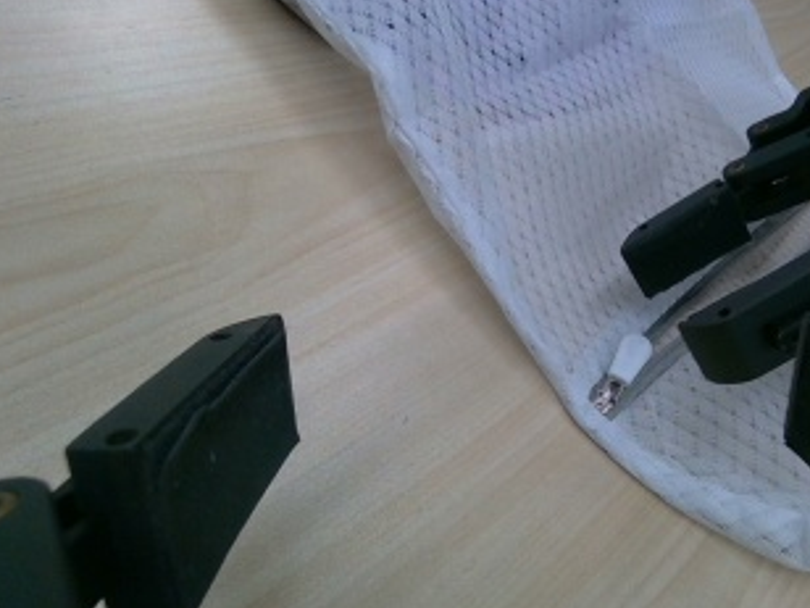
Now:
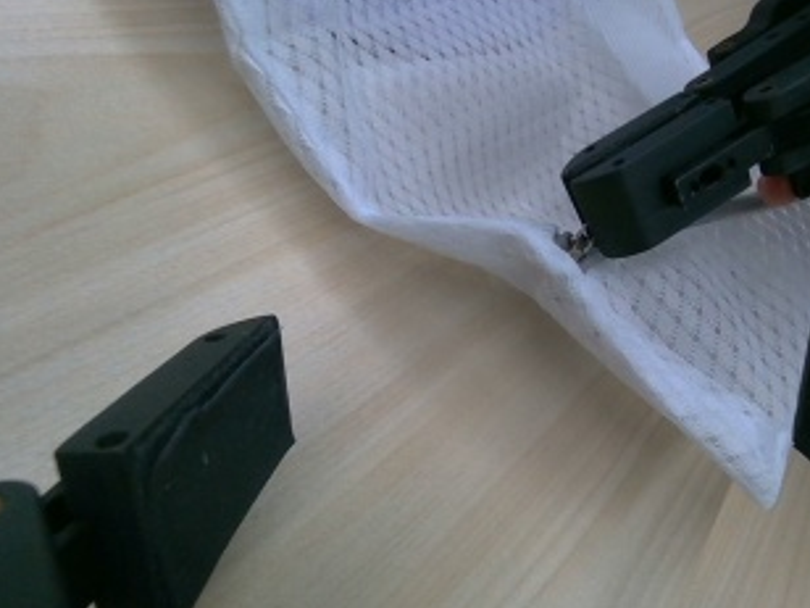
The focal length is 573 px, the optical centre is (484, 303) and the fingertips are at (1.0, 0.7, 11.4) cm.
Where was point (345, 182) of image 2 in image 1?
[477, 237]
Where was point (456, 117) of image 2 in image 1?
[567, 168]
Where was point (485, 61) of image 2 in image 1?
[589, 117]
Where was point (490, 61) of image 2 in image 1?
[594, 117]
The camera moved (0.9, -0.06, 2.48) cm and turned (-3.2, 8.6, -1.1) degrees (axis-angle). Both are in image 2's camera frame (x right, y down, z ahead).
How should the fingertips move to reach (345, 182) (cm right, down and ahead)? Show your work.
Match in image 1: (477, 237)
Lens distortion: small
Corrected for the turn = (477, 237) rotated by (3.2, -8.6, 1.1) degrees = (391, 202)
Parallax in x = 391 − 345 = 46 px
Pixels from centre = 391 − 484 = -93 px
Depth = (focal length × move right − pixels from centre × move ahead) ÷ parallax = (573 × 0.9 − (-93) × 2.48) ÷ 46 = (515.7 − (-230.64)) ÷ 46 = 746.34 ÷ 46 = 16.2 cm
Right of the camera = (x − centre x) × depth ÷ focal length = (345 − 484) × 16.2 ÷ 573 = -3.9 cm
Down from the camera = (y − centre y) × depth ÷ focal length = (182 − 303) × 16.2 ÷ 573 = -3.4 cm
Offset = (right, down, depth) − fingertips = (-3.9, -3.4, 16.2) − (1.0, 0.7, 11.4) = (-4.9, -4.1, 4.8) cm
Between the fingers? no
